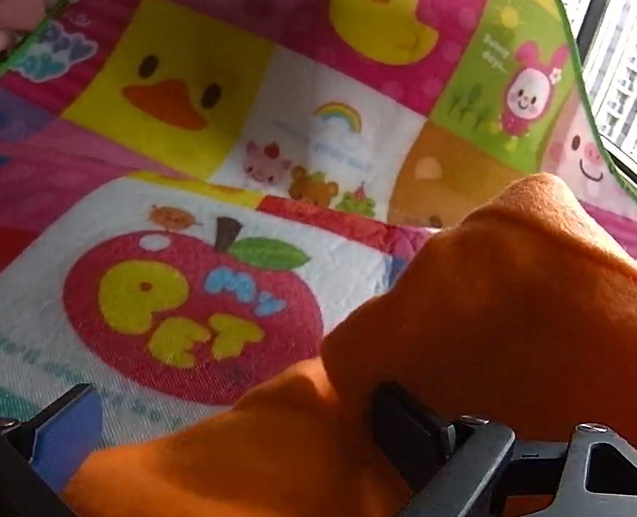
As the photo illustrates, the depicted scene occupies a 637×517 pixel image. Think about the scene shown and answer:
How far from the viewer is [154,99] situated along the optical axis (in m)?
0.59

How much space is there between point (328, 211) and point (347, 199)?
0.749 feet

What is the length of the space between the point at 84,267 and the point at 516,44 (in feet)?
1.78

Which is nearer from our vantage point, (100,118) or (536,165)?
(100,118)

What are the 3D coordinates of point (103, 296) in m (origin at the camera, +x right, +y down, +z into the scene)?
(-0.104, 0.019, 0.250)

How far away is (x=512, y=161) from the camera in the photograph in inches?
25.92

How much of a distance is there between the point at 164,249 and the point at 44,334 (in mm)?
91

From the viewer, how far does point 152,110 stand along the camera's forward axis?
586 millimetres

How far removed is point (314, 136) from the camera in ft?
1.89

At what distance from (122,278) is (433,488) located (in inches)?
8.69

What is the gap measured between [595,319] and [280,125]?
1.641ft

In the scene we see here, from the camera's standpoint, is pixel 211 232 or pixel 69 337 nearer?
pixel 69 337

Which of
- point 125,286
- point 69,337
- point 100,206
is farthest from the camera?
point 100,206

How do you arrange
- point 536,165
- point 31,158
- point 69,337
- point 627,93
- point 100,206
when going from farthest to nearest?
point 627,93 → point 536,165 → point 31,158 → point 100,206 → point 69,337

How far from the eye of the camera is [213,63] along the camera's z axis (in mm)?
587

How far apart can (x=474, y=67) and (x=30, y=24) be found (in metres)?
0.59

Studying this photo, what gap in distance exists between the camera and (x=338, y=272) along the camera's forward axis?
32.6 centimetres

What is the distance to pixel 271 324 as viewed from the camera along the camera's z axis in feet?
0.90

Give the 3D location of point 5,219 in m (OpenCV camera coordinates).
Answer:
(-0.184, -0.024, 0.285)

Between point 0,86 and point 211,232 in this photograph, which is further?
point 0,86

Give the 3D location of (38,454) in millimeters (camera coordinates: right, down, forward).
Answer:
(-52, 38, 89)

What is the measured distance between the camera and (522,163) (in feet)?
2.18

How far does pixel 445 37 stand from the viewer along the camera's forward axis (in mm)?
552
